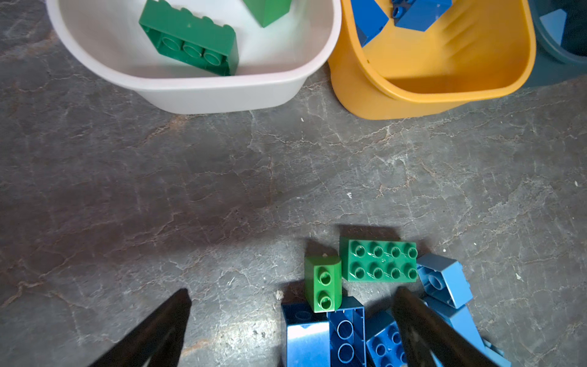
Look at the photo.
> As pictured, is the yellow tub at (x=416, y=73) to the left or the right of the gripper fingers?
right
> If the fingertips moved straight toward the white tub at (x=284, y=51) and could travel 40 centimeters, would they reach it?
yep
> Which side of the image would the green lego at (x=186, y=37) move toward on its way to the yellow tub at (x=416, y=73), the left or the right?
right
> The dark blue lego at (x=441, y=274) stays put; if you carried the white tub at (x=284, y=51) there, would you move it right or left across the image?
right
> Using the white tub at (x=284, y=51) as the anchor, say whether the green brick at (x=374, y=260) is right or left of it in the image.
right
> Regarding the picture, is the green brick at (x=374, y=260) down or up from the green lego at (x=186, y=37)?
down
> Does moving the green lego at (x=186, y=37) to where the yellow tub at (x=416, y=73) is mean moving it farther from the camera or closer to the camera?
farther
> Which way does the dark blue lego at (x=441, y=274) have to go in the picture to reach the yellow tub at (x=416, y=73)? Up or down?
up
